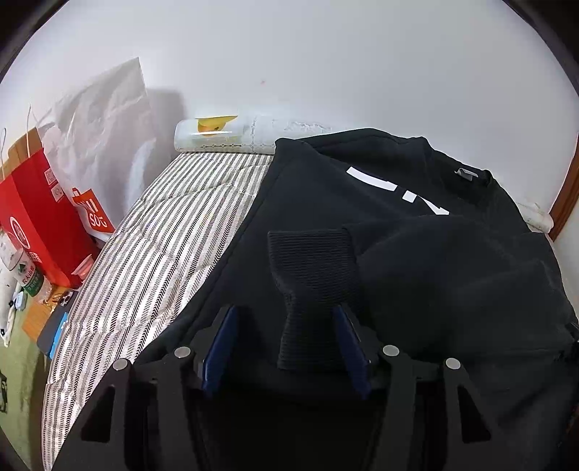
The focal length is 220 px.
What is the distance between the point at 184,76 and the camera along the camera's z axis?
0.24 meters

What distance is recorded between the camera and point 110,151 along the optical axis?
0.714ft

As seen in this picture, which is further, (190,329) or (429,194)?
(429,194)

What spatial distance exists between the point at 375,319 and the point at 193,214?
0.571 feet

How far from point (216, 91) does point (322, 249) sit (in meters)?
0.30

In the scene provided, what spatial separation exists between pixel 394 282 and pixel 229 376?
4.26 inches

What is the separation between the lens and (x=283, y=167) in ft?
0.71

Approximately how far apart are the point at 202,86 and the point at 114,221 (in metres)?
0.25

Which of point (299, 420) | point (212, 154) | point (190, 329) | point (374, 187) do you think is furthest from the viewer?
point (212, 154)

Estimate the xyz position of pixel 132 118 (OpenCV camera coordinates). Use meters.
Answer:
(-0.221, -0.190, 0.218)

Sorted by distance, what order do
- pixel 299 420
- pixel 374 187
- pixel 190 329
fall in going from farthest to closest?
1. pixel 374 187
2. pixel 190 329
3. pixel 299 420

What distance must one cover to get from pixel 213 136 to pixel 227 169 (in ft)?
0.20

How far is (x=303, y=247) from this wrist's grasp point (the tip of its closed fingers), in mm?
40

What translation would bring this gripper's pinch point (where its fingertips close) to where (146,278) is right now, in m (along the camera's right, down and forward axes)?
(-0.107, -0.014, 0.014)

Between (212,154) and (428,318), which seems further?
(212,154)

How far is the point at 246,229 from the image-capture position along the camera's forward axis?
0.517 feet

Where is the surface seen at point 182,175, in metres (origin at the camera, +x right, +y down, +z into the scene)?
(-0.126, -0.091, 0.238)

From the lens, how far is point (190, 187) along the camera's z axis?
8.79 inches

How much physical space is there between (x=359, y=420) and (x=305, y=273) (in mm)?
89

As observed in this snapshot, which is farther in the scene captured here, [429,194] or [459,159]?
[459,159]

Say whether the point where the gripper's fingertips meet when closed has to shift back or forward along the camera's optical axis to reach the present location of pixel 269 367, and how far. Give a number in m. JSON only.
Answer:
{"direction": "back", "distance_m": 0.027}

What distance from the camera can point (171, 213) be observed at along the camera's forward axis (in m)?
0.19

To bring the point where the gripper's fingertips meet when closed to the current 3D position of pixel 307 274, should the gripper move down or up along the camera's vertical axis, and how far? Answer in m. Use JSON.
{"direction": "up", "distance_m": 0.021}

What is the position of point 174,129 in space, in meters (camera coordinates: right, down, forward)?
(-0.184, -0.199, 0.291)

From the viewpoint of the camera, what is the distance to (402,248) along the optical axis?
0.14 m

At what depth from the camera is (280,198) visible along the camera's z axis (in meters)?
0.18

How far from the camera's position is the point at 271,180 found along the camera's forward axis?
20.0 centimetres
